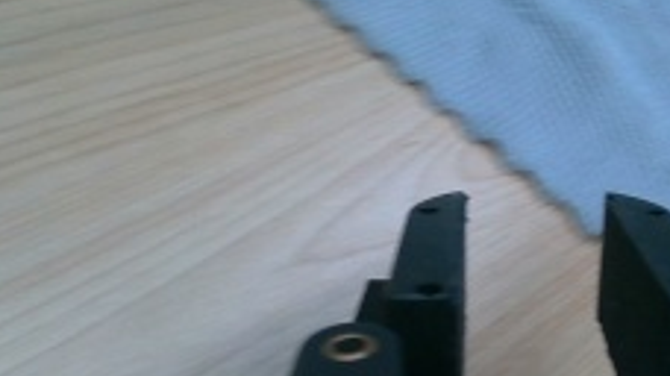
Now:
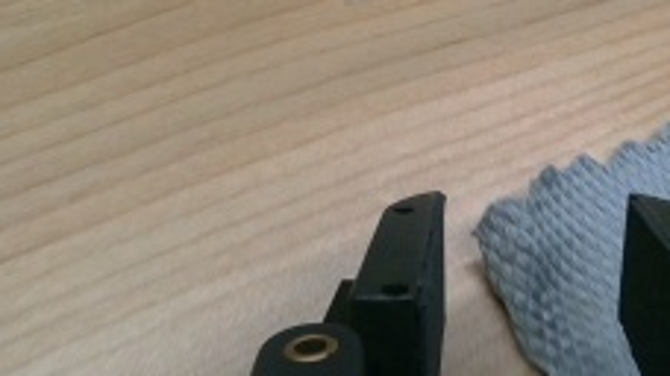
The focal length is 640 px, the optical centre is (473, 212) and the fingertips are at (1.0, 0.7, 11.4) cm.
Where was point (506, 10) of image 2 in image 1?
out of view
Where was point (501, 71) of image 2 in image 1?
[221, 28]
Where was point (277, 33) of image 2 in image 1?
out of view
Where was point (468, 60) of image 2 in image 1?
[192, 18]
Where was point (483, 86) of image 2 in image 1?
[202, 40]
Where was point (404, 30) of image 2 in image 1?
out of view
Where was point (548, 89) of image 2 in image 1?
[266, 41]
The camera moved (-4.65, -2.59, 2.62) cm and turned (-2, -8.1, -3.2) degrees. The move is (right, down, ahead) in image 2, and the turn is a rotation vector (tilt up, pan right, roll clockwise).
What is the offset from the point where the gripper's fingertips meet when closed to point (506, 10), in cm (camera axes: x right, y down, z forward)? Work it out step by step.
Match in image 1: out of view, so can't triangulate
Depth by eye ≈ 16.4 cm
Right of the camera = (x − centre x) × depth / focal length = (506 − 473) × 16.4 / 640 = 0.8 cm
Down from the camera = (y − centre y) × depth / focal length = (10 − 212) × 16.4 / 640 = -5.2 cm
From the fingertips = (right, down, depth) − fingertips = (0.8, -5.2, 16.4) − (1.0, 0.7, 11.4) = (-0.2, -5.9, 5.0) cm
Is that point where the fingertips would close? no
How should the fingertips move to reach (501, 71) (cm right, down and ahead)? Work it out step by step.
Match in image 1: (221, 28)
Lens distortion: small
Without the rotation = (221, 28) rotated by (2, 8.1, 3.2) degrees = (329, 1)
Shift in x = 329 − 501 = -172 px
Pixels from centre = 329 − 473 = -144 px
Depth = (focal length × move right − pixels from centre × move ahead) / shift = (640 × (-4.65) − (-144) × 2.62) / (-172) = (-2976 − (-377.28)) / (-172) = -2598.72 / (-172) = 15.1 cm
Right of the camera = (x − centre x) × depth / focal length = (501 − 473) × 15.1 / 640 = 0.7 cm
Down from the camera = (y − centre y) × depth / focal length = (71 − 212) × 15.1 / 640 = -3.3 cm
From the fingertips = (right, down, depth) − fingertips = (0.7, -3.3, 15.1) − (1.0, 0.7, 11.4) = (-0.3, -4.0, 3.7) cm
Is that point where the fingertips would close? no
